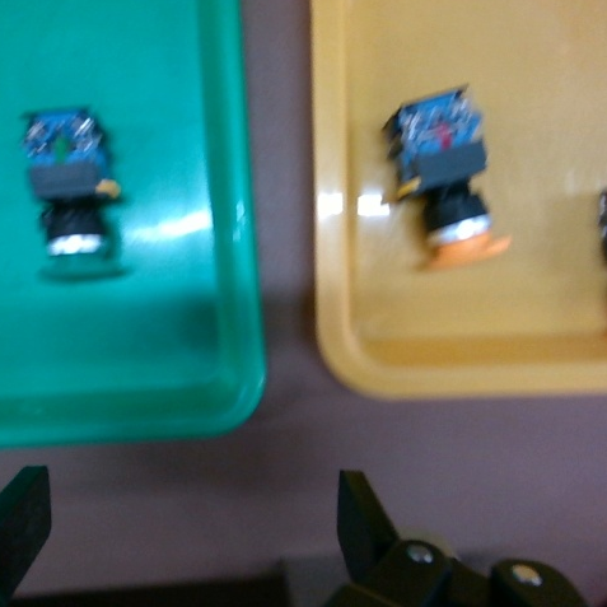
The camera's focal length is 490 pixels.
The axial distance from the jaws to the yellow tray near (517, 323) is 9.9 centimeters.
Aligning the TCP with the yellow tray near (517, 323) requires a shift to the right.
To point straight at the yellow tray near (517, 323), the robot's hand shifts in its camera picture up.
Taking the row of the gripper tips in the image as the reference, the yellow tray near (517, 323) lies above it.
